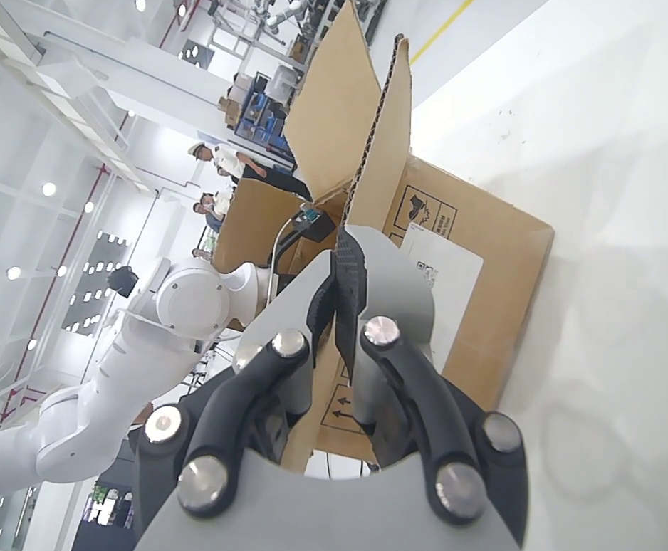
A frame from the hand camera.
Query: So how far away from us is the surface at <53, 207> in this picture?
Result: 5423 mm
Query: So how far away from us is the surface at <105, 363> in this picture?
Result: 393 mm
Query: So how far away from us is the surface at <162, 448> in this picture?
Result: 68 mm
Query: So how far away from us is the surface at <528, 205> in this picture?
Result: 332 mm
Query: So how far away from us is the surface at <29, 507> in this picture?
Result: 4706 mm
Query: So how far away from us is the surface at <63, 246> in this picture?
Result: 6020 mm
